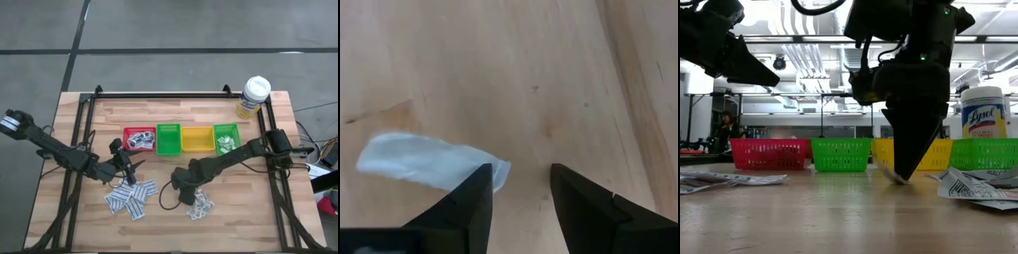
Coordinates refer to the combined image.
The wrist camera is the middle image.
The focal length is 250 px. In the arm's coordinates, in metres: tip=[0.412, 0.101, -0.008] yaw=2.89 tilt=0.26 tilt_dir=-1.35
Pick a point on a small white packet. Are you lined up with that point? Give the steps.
Small white packet: pixel (427, 163)
Where the gripper would land: (528, 176)
Offset right in the picture ≈ -0.046 m
Offset up in the picture ≈ 0.006 m
Picture right, in the arm's axes = (cos(yaw), sin(yaw)) = (cos(2.89), sin(2.89)) = (-0.969, 0.249)
Picture up, in the arm's axes = (-sin(yaw), cos(yaw)) = (-0.249, -0.969)
Move = offset right · picture right + offset up · picture up = -0.046 · (-0.969, 0.249) + 0.006 · (-0.249, -0.969) = (0.043, -0.017) m
Goal = tip + move = (0.412, 0.101) + (0.043, -0.017) = (0.455, 0.084) m
Distance to move = √(0.043² + (-0.017)²) = 0.046 m
Lined up (within 0.02 m)? 0.046 ≥ 0.02, so no
